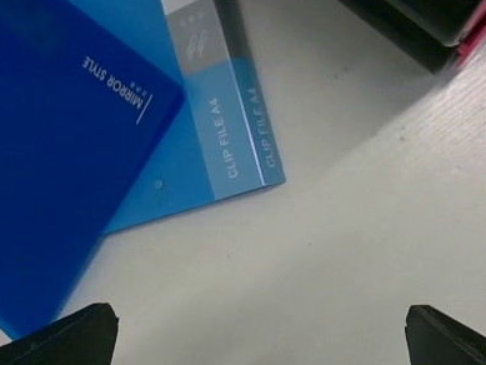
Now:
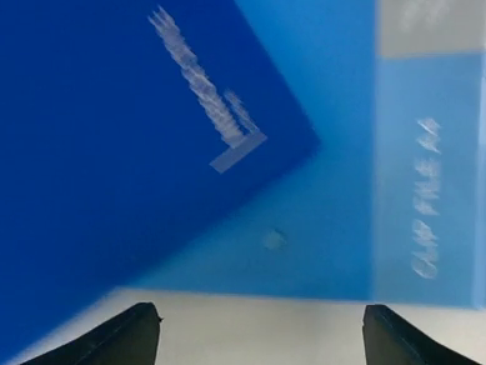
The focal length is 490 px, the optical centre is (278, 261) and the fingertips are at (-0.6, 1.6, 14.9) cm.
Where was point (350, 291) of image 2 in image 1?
[201, 198]
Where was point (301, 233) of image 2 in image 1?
[171, 174]
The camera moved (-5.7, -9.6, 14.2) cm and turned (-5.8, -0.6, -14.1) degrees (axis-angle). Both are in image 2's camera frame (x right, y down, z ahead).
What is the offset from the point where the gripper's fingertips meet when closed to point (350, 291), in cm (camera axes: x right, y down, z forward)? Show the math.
Match in image 1: (201, 198)
Lens distortion: small
Corrected for the turn = (201, 198) rotated by (5.8, 0.6, 14.1) degrees = (229, 131)
Disparity in y = 131 - 291 = -160 px
Pixels from centre = 131 - 261 = -130 px
Depth = (focal length · move down - pixels from centre · move ahead) / disparity = (490 · (-9.6) - (-130) · 14.2) / (-160) = (-4704 - (-1846)) / (-160) = -2858 / (-160) = 17.9 cm
Right of the camera = (x - centre x) · depth / focal length = (350 - 278) · 17.9 / 490 = 2.6 cm
Down from the camera = (y - centre y) · depth / focal length = (291 - 261) · 17.9 / 490 = 1.1 cm
From the fingertips = (right, down, depth) - fingertips = (2.6, 1.1, 17.9) - (-0.6, 1.6, 14.9) = (3.2, -0.5, 3.0) cm
Between the fingers? no
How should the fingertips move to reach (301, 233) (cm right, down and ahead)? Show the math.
Match in image 1: (171, 174)
Lens distortion: small
Corrected for the turn = (171, 174) rotated by (5.8, 0.6, 14.1) degrees = (205, 99)
Disparity in y = 99 - 233 = -134 px
Pixels from centre = 99 - 261 = -162 px
Depth = (focal length · move down - pixels from centre · move ahead) / disparity = (490 · (-9.6) - (-162) · 14.2) / (-134) = (-4704 - (-2300.4)) / (-134) = -2403.6 / (-134) = 17.9 cm
Right of the camera = (x - centre x) · depth / focal length = (301 - 278) · 17.9 / 490 = 0.8 cm
Down from the camera = (y - centre y) · depth / focal length = (233 - 261) · 17.9 / 490 = -1.0 cm
From the fingertips = (right, down, depth) - fingertips = (0.8, -1.0, 17.9) - (-0.6, 1.6, 14.9) = (1.4, -2.6, 3.0) cm
Between the fingers? no
